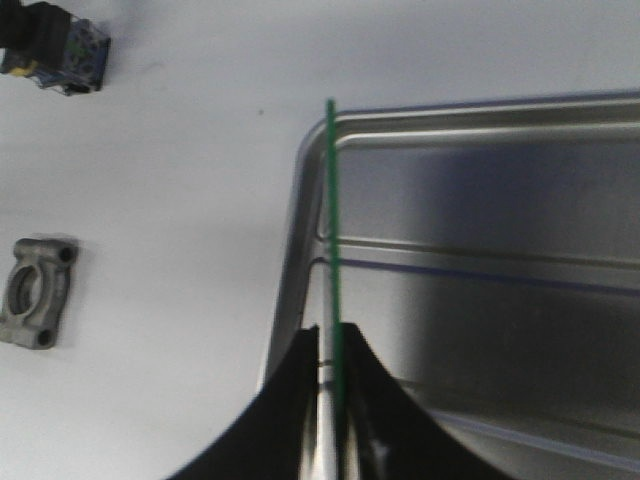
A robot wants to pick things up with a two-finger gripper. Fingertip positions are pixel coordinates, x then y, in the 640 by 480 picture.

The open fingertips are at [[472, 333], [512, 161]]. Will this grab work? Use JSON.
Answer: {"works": false, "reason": "misses"}

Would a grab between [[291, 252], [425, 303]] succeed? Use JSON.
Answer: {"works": true}

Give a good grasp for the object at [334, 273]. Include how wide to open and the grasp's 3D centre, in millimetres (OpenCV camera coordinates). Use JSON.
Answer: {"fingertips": [[317, 296], [383, 257]], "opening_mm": 28, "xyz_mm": [11, 17, 171]}

